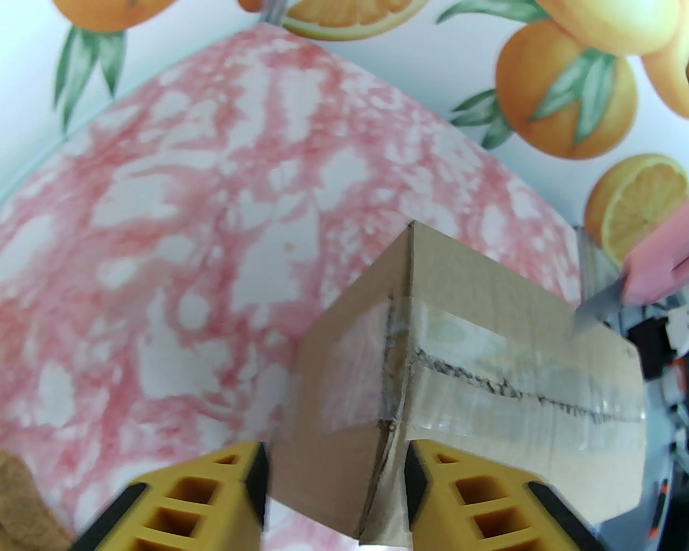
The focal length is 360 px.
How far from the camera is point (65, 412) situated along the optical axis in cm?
18.9

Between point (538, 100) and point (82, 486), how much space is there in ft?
2.473

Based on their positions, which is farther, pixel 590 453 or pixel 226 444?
pixel 226 444

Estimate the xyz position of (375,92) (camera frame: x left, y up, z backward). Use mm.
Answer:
(-63, 284, -504)

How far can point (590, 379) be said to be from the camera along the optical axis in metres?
0.154

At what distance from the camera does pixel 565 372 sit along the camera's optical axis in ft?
0.485

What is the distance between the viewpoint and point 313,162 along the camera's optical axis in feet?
1.252

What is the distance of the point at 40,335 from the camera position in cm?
20.3

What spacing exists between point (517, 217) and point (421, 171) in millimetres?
182

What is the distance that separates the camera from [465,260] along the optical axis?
15.8 centimetres

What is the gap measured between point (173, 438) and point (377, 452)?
176 mm

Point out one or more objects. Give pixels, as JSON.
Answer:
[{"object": "pink-handled knife", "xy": [619, 293]}]

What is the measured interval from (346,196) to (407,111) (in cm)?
24.0

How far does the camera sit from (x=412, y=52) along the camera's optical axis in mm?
516

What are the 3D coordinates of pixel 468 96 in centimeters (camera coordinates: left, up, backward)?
(-23.0, 31.3, -53.7)

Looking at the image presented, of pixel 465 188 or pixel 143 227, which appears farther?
pixel 465 188

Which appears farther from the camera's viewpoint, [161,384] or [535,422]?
[161,384]

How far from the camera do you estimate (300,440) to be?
7.56 inches
